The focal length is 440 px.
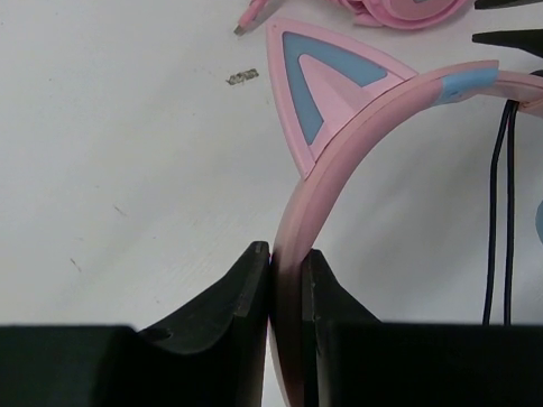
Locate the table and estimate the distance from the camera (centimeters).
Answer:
(80, 102), 45.3 centimeters

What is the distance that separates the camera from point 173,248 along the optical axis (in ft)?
1.36

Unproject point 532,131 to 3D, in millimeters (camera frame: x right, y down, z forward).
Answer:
(239, -66, 386)

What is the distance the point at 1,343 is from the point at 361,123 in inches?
4.59

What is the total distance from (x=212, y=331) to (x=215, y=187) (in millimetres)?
345

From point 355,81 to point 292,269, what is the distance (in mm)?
63

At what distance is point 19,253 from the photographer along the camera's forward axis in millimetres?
436

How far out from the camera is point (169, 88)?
1.451 feet

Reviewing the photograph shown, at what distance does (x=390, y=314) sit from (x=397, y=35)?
26.4 cm

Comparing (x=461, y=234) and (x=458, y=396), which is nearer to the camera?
(x=458, y=396)

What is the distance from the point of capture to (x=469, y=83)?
0.469 ft

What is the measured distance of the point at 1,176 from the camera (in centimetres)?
45.2

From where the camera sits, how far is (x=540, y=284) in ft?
1.20

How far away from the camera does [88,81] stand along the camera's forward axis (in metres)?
0.46

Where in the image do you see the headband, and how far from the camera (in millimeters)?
[394, 102], 137 millimeters

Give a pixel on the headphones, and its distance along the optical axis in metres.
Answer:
(321, 91), 0.138 metres

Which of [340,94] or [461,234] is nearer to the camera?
[340,94]

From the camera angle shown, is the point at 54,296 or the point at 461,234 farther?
the point at 54,296

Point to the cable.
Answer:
(509, 214)

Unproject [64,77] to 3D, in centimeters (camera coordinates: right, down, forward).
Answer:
(-20.9, -12.7, 46.0)

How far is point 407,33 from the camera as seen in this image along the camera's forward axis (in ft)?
1.37
